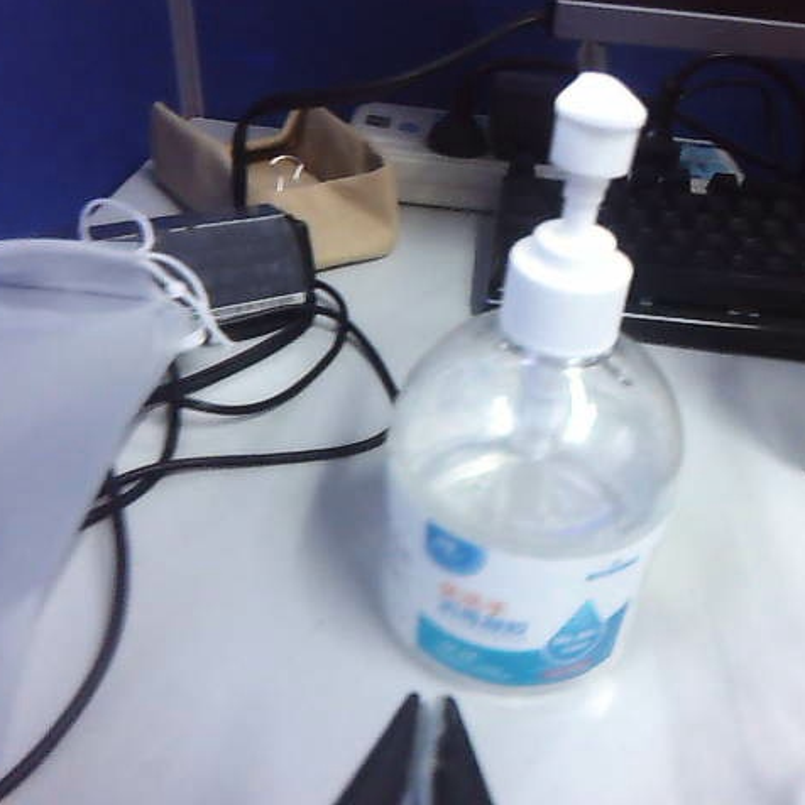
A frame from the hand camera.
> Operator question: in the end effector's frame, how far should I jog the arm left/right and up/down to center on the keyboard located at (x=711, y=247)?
Right by 120 mm and down by 52 mm.
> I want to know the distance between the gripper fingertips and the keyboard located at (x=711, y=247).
373 mm.
